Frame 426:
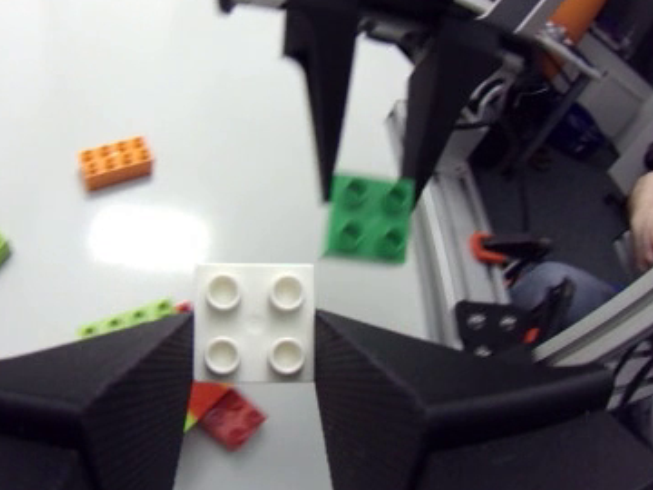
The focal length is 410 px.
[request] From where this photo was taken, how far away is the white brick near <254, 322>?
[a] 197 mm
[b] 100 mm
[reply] b
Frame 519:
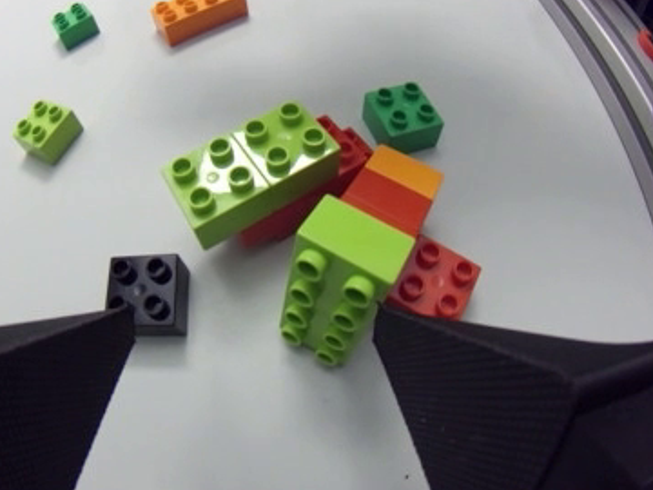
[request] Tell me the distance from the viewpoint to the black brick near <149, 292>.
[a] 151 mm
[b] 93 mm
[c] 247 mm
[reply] a
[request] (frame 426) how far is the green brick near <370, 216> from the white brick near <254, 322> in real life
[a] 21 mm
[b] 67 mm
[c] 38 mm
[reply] b
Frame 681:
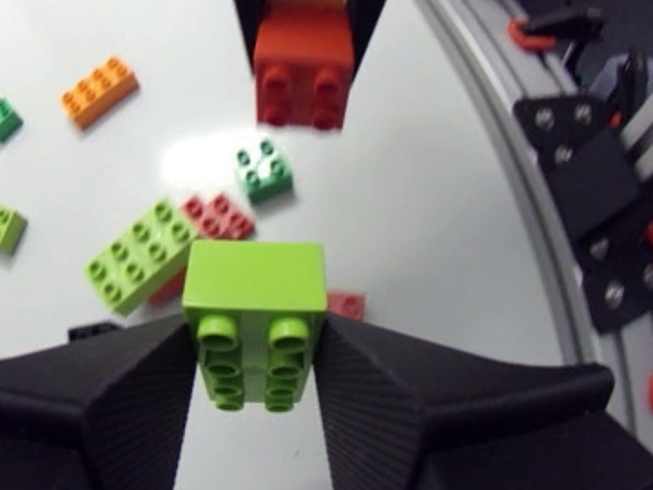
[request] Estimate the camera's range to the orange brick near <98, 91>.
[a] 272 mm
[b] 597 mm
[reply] a
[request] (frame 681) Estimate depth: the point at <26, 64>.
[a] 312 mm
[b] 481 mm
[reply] a
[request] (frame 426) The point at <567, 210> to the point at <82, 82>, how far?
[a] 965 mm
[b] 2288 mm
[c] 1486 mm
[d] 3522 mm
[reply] b
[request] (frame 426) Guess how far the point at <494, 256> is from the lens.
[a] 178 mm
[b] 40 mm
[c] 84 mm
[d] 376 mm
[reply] d
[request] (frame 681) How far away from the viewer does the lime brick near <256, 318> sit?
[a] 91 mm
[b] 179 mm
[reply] a
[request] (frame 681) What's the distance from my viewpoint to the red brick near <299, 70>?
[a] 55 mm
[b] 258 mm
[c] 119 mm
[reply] c
